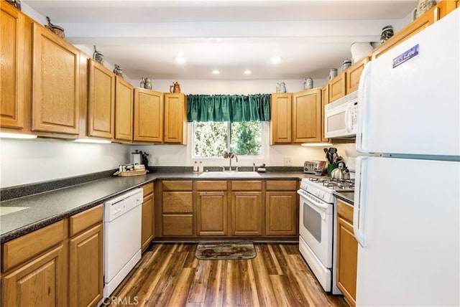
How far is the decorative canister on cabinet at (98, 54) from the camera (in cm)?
238.1
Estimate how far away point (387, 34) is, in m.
1.976
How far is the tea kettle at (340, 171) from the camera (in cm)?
267.4
